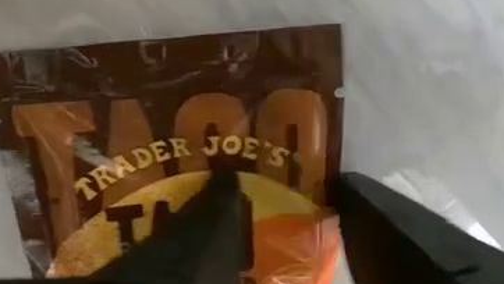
Q: Aligning with the flat brown packet near x=170, y=158. Lateral correction? Vertical correction?
A: 2.8 cm to the left, 1.3 cm up
